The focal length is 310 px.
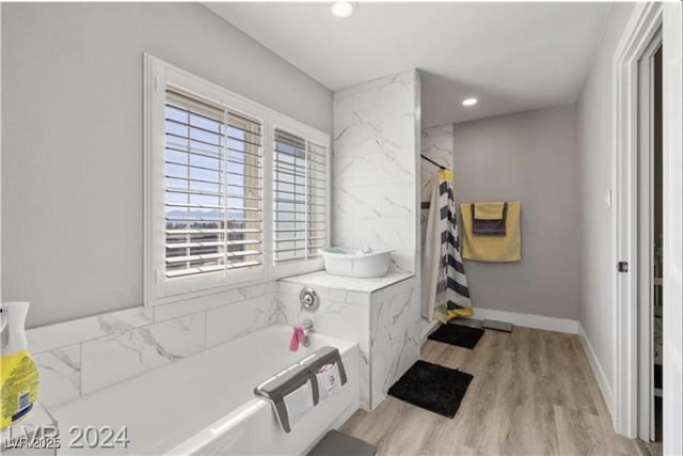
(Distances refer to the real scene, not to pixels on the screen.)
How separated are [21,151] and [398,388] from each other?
2.34 metres

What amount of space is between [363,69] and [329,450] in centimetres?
259

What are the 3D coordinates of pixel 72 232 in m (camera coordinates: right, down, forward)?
(-1.13, 0.02, 1.28)

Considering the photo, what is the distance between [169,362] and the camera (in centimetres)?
160

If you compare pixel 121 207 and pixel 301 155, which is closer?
pixel 121 207

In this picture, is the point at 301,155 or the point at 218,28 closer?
the point at 218,28

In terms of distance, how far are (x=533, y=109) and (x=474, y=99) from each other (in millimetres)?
803

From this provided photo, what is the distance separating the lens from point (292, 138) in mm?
2430

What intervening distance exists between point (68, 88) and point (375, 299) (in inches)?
71.6

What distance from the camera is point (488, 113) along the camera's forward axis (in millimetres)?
3430

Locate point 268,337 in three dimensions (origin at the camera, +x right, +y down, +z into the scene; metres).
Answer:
(-0.50, 0.75, 2.09)

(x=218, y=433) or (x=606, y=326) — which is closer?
(x=218, y=433)

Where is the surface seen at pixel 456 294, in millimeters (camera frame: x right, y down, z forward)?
(1351, 779, 3602)

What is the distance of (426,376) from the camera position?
2.27 m

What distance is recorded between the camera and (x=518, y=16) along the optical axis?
1843mm

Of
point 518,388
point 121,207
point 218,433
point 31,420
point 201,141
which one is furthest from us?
point 518,388

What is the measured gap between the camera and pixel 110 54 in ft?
4.56

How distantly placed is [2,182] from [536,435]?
2.68 m

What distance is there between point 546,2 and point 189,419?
9.80 feet

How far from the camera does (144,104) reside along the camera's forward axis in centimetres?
150

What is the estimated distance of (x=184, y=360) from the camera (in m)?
1.66

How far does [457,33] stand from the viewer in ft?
6.59

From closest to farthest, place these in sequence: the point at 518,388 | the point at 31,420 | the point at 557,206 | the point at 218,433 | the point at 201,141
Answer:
the point at 31,420, the point at 218,433, the point at 201,141, the point at 518,388, the point at 557,206
